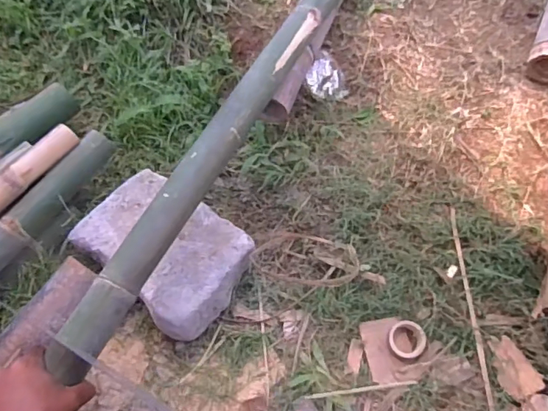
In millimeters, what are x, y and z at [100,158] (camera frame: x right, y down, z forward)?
(-309, -83, 896)

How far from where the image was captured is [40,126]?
0.909 meters

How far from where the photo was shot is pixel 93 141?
0.873 meters

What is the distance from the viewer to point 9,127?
0.900 m

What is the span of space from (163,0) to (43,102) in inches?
13.85

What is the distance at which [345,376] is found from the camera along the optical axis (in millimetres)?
773

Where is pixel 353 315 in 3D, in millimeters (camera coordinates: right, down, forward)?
(128, 177, 806)

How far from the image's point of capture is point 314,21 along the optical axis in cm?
85.2

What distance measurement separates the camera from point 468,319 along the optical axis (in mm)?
761

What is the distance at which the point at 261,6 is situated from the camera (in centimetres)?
104.9

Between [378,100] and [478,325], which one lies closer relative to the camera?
[478,325]

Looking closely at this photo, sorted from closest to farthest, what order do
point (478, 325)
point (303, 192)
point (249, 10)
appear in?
1. point (478, 325)
2. point (303, 192)
3. point (249, 10)

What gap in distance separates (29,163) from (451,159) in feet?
2.310

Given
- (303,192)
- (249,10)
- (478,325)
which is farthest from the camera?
(249,10)

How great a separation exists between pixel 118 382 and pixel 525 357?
0.613 metres

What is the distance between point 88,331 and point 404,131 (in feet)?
1.989

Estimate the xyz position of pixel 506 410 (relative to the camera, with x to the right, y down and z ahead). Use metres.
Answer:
(0.335, 0.295, 0.723)

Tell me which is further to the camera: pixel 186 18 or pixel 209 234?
pixel 186 18

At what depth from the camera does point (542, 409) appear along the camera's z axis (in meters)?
0.711

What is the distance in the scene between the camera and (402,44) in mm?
952

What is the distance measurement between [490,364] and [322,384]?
0.822 ft

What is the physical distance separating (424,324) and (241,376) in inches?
11.68

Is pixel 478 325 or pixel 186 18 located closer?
pixel 478 325
